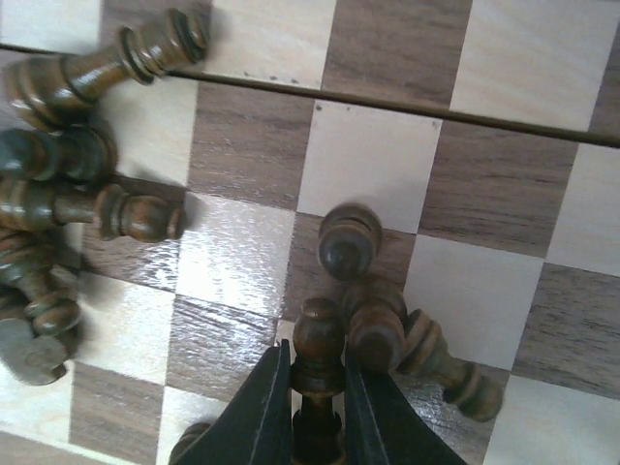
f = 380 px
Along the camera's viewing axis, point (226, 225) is 0.10 m out.
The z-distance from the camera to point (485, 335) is 0.09 m.
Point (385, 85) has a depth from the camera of 0.09 m.
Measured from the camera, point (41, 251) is 0.10 m away.
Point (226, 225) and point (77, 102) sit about 0.05 m from each other.
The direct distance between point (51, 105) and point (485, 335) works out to 0.12 m.
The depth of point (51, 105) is 0.09 m.
